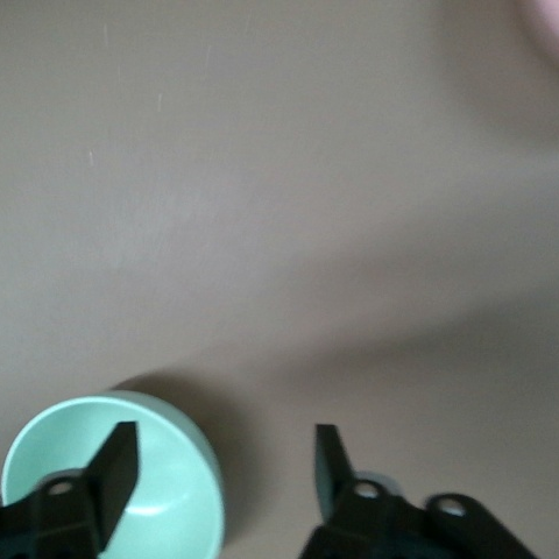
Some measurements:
the green bowl at (170, 490) horizontal offset from tool tip: left 0.047 m
end effector to the green bowl at (170, 490) axial: 0.126 m
